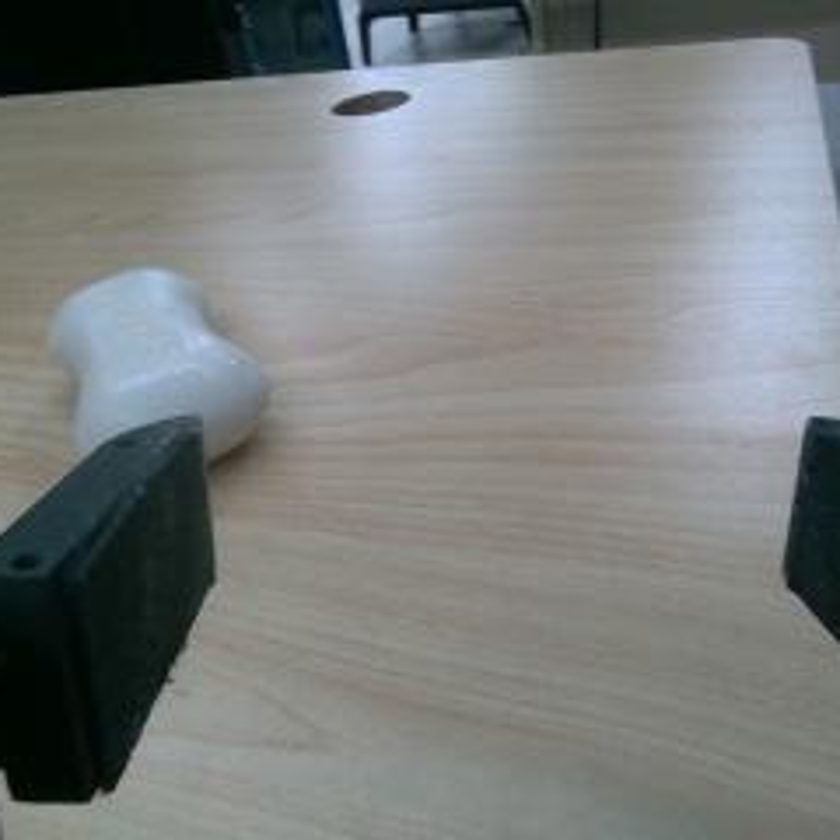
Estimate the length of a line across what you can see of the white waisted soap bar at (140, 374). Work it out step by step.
True size ~ 4.1 cm
Edges: (81, 391), (236, 347)
Size in the image = sqrt((236 - 81)**2 + (391 - 347)**2) = 161 px
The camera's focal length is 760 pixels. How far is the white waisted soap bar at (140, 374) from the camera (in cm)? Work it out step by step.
Distance from the camera = focal length * true size / size in the image = 760 * 4.1 / 161 = 19.4 cm
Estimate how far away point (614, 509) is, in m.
0.174
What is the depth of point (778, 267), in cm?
24.6
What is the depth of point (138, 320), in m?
0.217
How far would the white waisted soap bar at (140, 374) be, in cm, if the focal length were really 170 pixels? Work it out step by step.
Distance from the camera = focal length * true size / size in the image = 170 * 4.1 / 161 = 4.3 cm
